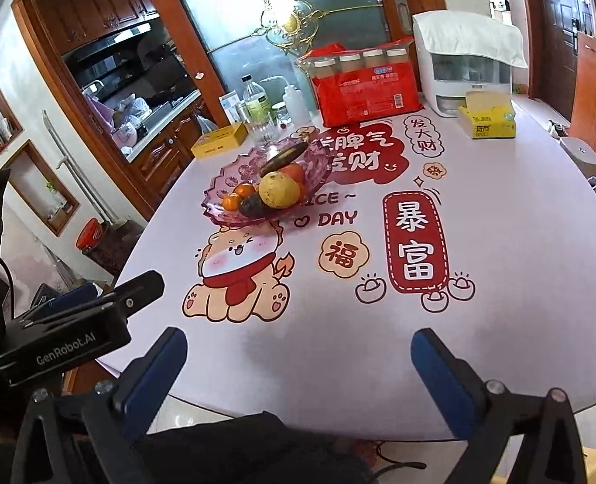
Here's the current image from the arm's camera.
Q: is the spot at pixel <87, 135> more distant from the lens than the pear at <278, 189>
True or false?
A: True
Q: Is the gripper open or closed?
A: The gripper is open.
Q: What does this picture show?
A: A robot gripper is in front of a table with a printed white cover, which holds a bowl of fruit, yellow boxes, a red package and other household items, with a kitchen visible behind.
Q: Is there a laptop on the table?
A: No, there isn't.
